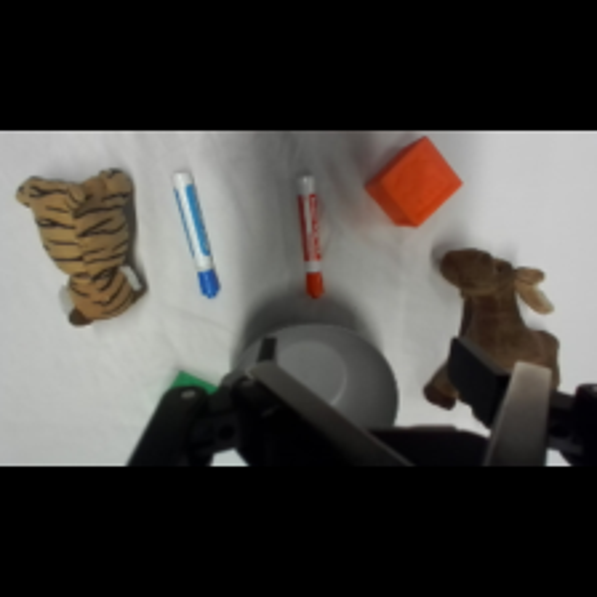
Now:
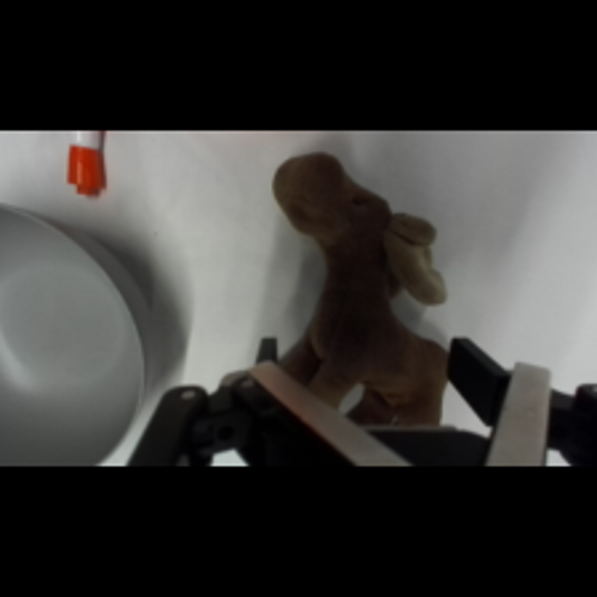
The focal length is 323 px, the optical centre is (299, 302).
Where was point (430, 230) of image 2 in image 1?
[541, 274]
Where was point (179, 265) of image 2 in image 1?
[373, 323]
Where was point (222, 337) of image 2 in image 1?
[404, 359]
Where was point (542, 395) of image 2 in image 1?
on the gripper
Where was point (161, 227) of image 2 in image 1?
[359, 304]
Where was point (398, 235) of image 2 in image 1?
[523, 283]
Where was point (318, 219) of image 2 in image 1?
[480, 286]
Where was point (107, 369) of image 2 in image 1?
[338, 397]
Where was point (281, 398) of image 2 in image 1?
on the gripper
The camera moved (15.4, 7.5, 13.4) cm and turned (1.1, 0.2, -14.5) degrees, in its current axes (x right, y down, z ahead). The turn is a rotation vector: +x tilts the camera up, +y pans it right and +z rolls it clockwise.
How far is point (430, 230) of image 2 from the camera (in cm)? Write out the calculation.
Match in image 1: (541, 274)
Lens distortion: small
With the camera's turn undone = (541, 274) rotated by (-1.1, -0.2, 14.5) degrees = (538, 341)
Disparity in y = 341 - 230 = 111 px
Pixels from centre = 341 - 302 = 39 px
Depth = (focal length * move down - pixels from centre * move ahead) / disparity = (323 * 7.5 - 39 * 13.4) / 111 = (2422.5 - 522.6) / 111 = 1899.9 / 111 = 17.1 cm
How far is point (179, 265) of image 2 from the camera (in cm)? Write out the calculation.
Match in image 1: (373, 323)
Lens distortion: small
With the camera's turn undone = (373, 323) rotated by (-1.1, -0.2, 14.5) degrees = (364, 347)
Disparity in x = 364 - 179 = 185 px
Pixels from centre = 364 - 299 = 65 px
Depth = (focal length * move right - pixels from centre * move ahead) / disparity = (323 * 15.4 - 65 * 13.4) / 185 = (4974.2 - 871) / 185 = 4103.2 / 185 = 22.2 cm
